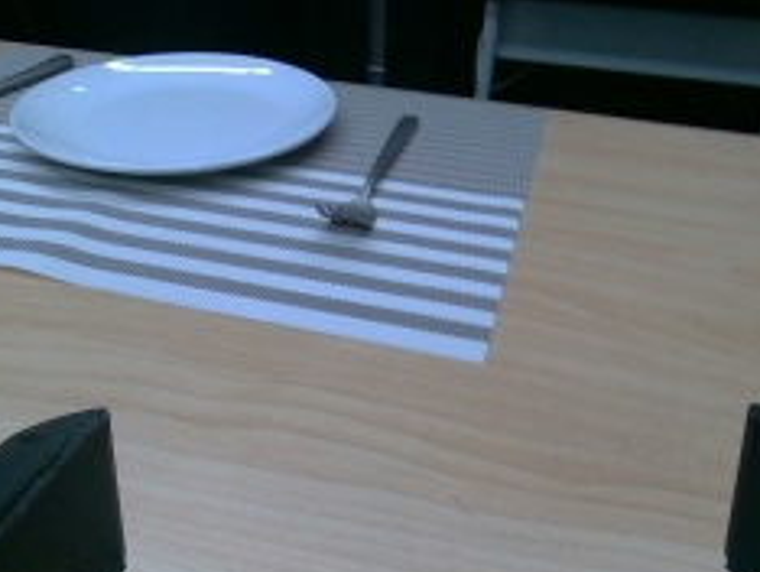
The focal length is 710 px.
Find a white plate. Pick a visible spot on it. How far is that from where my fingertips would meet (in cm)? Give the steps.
Where the fingertips would meet: pixel (417, 440), depth ≈ 11.2 cm
White plate: pixel (160, 115), depth ≈ 46.9 cm
Forward = object depth - fingertip depth = 46.9 - 11.2 = 35.7 cm
Right of the fingertips ≈ -14.3 cm
Down from the fingertips ≈ -19.1 cm
Distance = sqrt(forward^2 + right^2 + down^2) = sqrt(35.7^2 + (-14.3)^2 + (-19.1)^2) = 42.9 cm
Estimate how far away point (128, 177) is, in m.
0.41
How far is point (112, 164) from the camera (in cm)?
39.5
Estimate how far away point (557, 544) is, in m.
0.22
